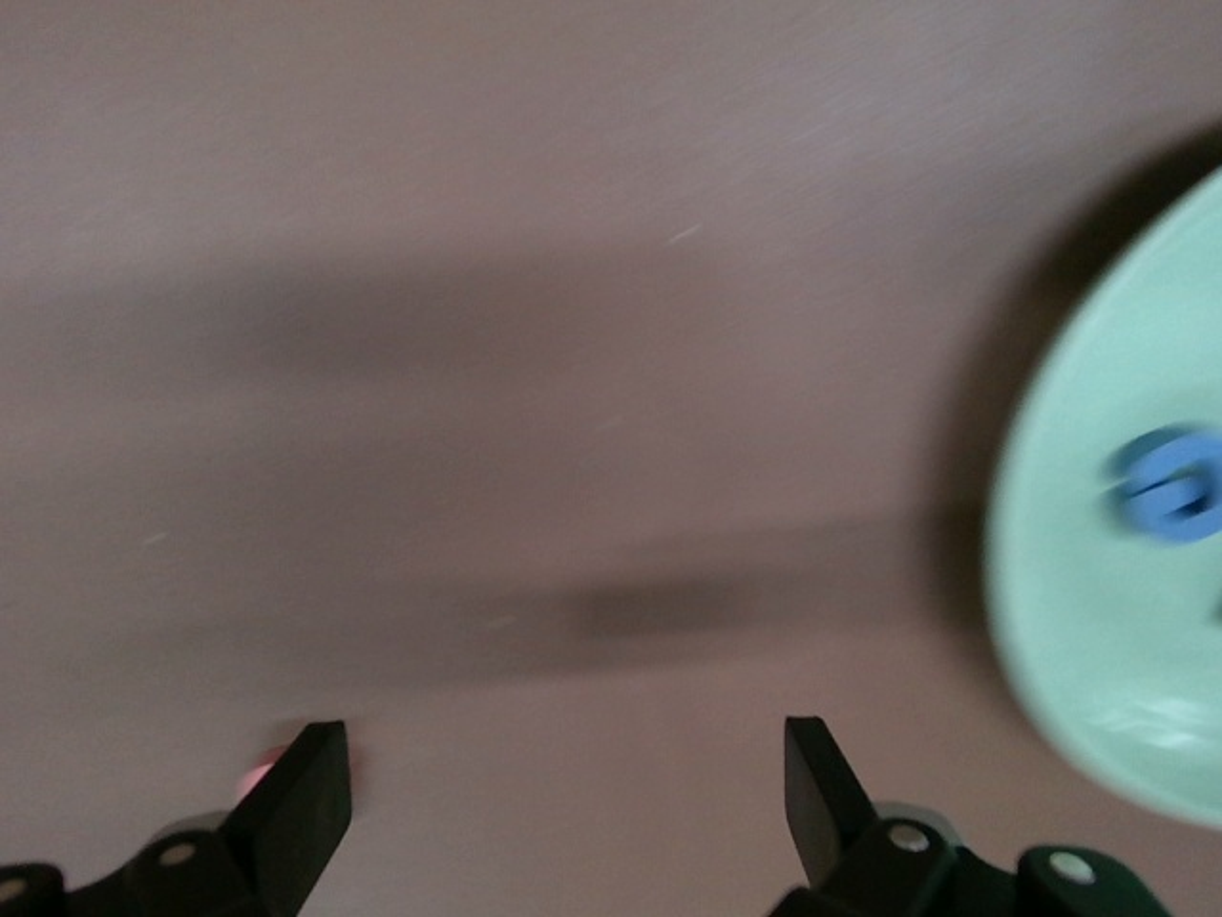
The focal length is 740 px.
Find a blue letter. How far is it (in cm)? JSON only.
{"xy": [1167, 478], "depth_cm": 19.4}
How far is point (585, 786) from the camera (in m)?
0.238
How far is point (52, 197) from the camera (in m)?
0.184
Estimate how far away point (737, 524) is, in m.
0.208
